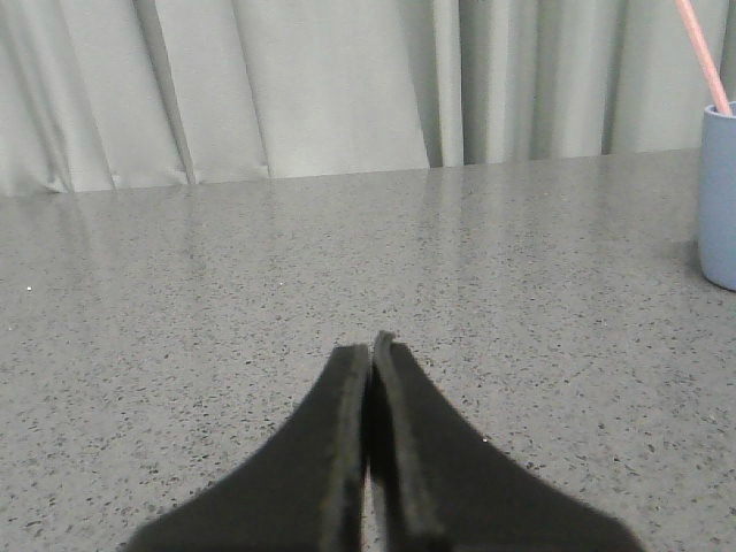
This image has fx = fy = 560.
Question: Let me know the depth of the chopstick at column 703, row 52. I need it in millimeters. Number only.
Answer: 343

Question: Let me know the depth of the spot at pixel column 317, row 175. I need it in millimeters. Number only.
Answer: 693

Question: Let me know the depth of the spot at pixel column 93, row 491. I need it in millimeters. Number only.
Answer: 222

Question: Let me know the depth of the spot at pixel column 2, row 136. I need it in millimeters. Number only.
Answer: 653

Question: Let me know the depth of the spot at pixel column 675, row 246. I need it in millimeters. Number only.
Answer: 416

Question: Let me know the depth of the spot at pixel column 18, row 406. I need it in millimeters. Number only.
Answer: 278

